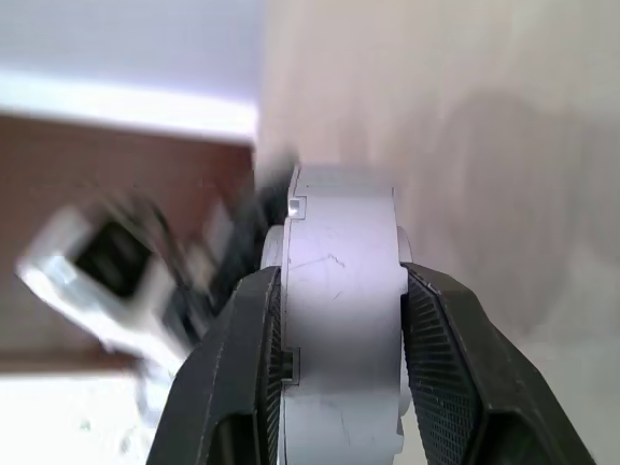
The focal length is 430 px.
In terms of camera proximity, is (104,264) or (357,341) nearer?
(357,341)

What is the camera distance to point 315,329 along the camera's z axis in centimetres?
8.4

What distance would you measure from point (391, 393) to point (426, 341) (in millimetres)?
16

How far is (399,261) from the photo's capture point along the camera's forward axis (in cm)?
9.0

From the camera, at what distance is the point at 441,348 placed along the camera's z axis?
7.0 centimetres

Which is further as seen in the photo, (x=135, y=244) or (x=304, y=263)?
(x=135, y=244)

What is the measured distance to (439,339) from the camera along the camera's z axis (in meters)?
0.07

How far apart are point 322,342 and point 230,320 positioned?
2.1 cm

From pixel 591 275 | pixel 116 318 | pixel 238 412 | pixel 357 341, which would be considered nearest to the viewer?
pixel 238 412

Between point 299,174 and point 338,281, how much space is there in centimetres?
3.5

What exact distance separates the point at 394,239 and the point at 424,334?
0.02 m

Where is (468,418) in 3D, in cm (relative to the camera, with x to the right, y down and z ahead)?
(2.3, 2.7, 6.1)

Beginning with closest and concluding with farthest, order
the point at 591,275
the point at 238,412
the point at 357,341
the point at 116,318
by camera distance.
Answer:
the point at 238,412 → the point at 357,341 → the point at 591,275 → the point at 116,318

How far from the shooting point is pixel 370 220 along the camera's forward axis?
95mm

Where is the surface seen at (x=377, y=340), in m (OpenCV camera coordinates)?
(0.013, 0.021, 0.084)

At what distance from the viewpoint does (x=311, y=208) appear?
0.10 m

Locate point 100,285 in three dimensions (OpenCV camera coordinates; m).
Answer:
(-0.088, 0.023, 0.176)

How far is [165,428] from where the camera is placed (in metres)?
0.06

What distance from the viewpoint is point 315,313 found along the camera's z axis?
0.277ft

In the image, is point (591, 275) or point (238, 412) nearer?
point (238, 412)

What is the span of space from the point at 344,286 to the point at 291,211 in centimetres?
2.2

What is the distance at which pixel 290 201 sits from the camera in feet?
0.33
